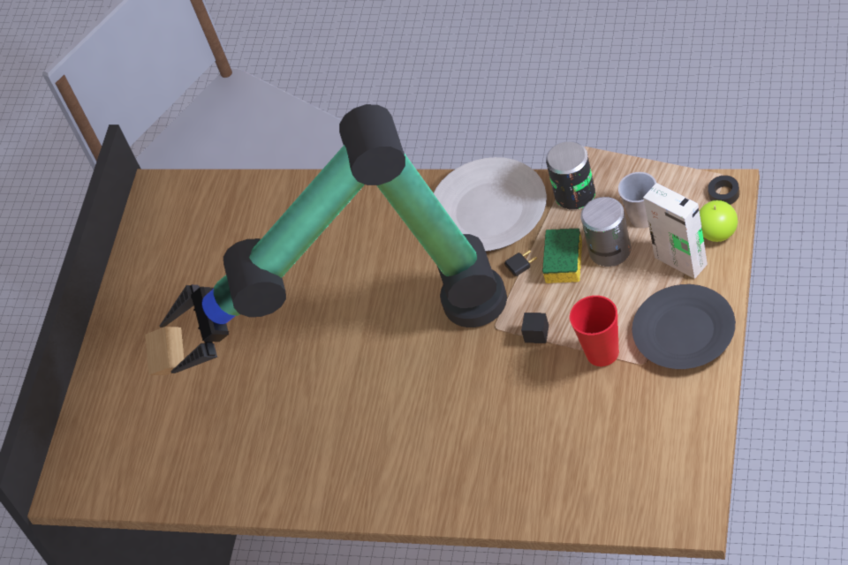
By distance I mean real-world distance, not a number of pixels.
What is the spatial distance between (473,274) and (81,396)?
2.458 feet

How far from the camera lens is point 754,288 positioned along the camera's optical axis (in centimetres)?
447.5

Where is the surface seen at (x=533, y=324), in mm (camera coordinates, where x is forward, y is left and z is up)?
(3359, -186, -71)

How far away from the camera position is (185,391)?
347.8 centimetres

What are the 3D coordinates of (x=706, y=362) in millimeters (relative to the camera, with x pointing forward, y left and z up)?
(3267, -465, -132)

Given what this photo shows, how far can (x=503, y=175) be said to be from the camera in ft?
11.833

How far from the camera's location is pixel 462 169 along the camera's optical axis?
3.621 metres

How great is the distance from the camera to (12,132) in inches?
207.06

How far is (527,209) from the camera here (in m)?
3.549

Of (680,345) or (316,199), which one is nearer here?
(316,199)

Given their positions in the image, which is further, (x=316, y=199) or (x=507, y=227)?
(x=507, y=227)

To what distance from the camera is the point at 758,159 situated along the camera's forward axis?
184.65 inches

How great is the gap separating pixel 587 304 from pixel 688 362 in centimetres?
19.2

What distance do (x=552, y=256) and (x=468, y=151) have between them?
1484mm

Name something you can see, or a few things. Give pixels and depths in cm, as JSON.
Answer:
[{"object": "charger", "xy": [518, 263], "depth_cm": 347.0}]

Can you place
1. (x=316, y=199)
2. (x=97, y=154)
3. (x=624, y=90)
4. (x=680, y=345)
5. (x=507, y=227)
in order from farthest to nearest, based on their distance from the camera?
1. (x=624, y=90)
2. (x=97, y=154)
3. (x=507, y=227)
4. (x=680, y=345)
5. (x=316, y=199)

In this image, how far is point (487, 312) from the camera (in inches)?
133.86

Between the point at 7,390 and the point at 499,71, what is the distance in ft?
4.775
